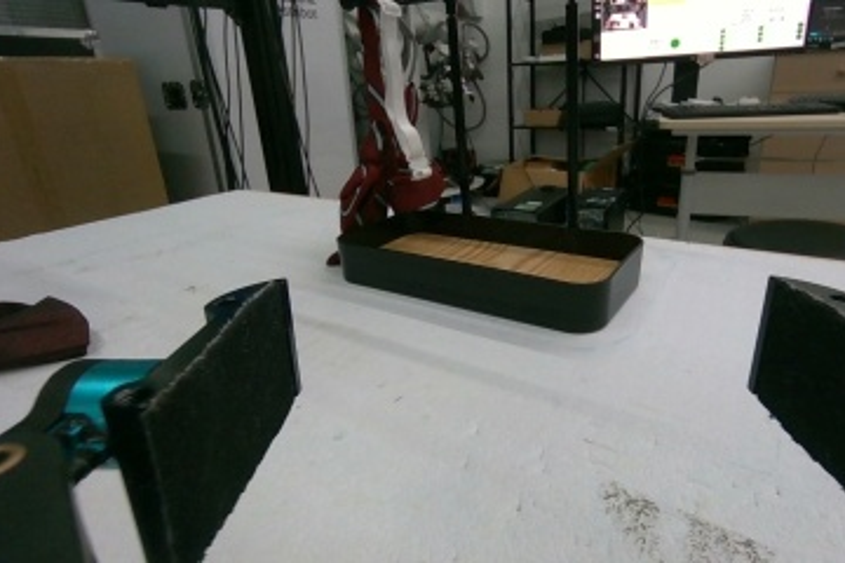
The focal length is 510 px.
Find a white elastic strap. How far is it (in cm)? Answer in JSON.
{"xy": [409, 139], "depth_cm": 36.5}
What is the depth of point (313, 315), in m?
0.316
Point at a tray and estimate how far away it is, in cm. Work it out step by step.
Position in the image: (426, 263)
Opposite edges: (342, 254), (635, 287)
Apparent size = √((635 - 342)² + (287 - 254)²) = 295 px
Physical size ≈ 19.5 cm
Distance = focal length × physical size / apparent size = 510 × 19.5 / 295 = 33.7 cm
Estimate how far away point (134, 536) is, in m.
0.167
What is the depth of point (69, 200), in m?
1.673
